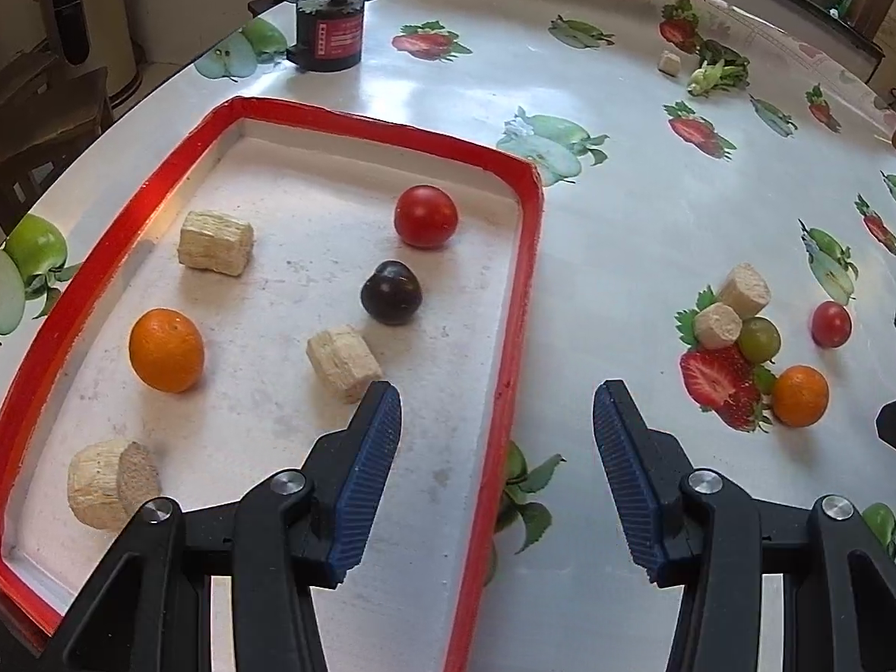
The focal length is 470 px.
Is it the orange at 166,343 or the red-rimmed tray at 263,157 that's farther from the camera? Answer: That would be the red-rimmed tray.
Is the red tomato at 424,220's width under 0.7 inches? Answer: No.
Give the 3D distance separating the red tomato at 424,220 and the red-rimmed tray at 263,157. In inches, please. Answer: Close to 5 inches.
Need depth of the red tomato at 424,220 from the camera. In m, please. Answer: The depth is 0.23 meters.
